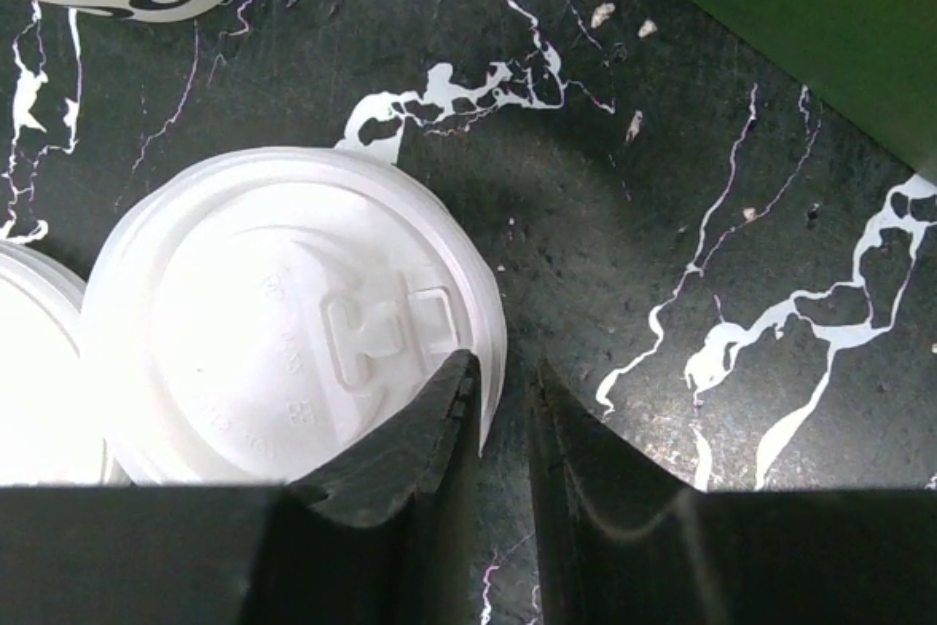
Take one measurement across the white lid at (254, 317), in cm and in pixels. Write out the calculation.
True size ≈ 9.5 cm
Edge pixels: (82, 352), (488, 270)
Size in pixels = sqrt((488 - 82)^2 + (352 - 270)^2) = 414 px
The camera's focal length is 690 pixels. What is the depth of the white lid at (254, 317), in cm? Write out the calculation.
Distance = focal length * true size / size in pixels = 690 * 9.5 / 414 = 15.8 cm
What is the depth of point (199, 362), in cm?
15.8
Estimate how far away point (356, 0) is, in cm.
17.3
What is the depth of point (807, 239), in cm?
17.7
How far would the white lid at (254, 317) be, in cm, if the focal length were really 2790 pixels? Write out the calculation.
Distance = focal length * true size / size in pixels = 2790 * 9.5 / 414 = 64.0 cm
